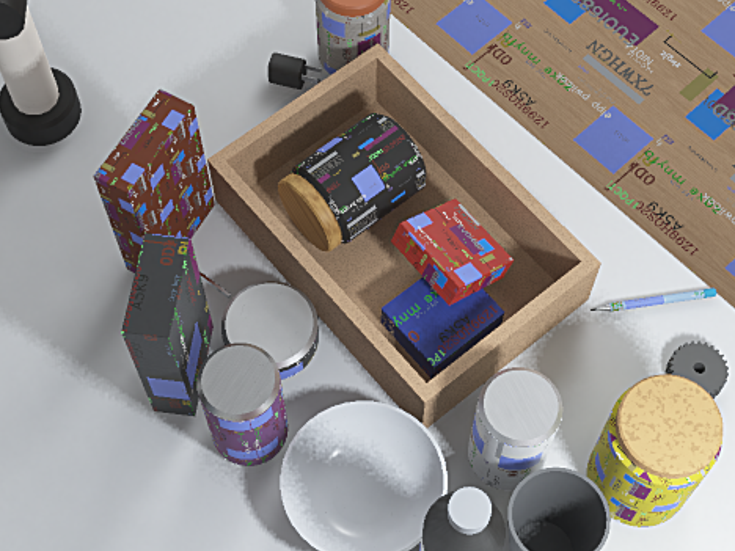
the gear near [699, 366] depth value	115.3cm
pixel [137, 51] depth	131.8cm
camera depth of the jar near [655, 449]	98.6cm
the bottle near [459, 548] range from camera	93.7cm
